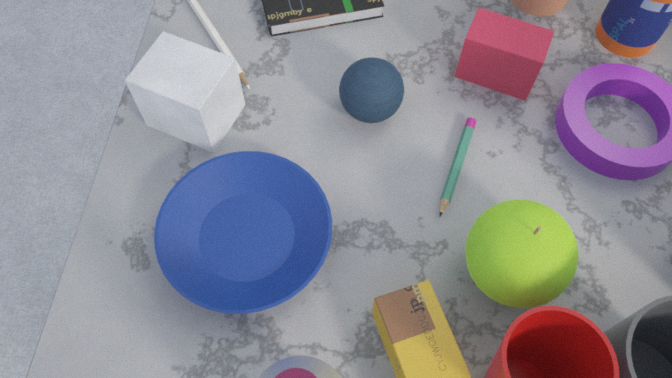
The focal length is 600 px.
What's the spatial distance between the ball near (371, 90) and pixel (450, 376)? (in inches) Return JSON.
=> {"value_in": 9.5}
distance camera the ball near (371, 90)
(in inches) Return JSON.
=> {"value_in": 20.2}
What depth would a depth sensor at the camera report for the block near (503, 53)? (in inches) Return JSON.
=> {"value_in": 21.0}
how far away is the plate near (243, 232) from the camera in this shot
(in inches) Return JSON.
=> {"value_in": 19.9}
What's the range from the camera to pixel (145, 46)? (in inches) Return JSON.
=> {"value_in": 23.8}
